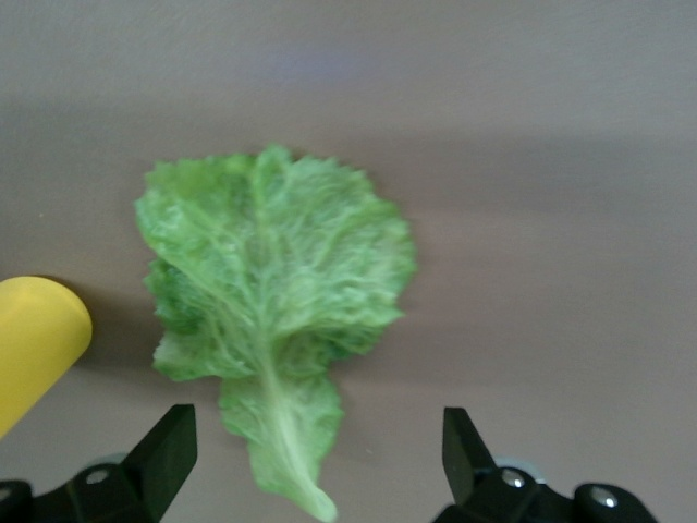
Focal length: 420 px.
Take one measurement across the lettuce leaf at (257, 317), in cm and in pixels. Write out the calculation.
Physical size ≈ 10.7 cm
Edge pixels: (145, 282), (366, 352)
Size in pixels = √((366 − 145)² + (352 − 282)²) = 232 px
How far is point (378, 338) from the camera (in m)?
0.205
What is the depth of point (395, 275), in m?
0.178
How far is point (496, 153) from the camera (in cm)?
17.3
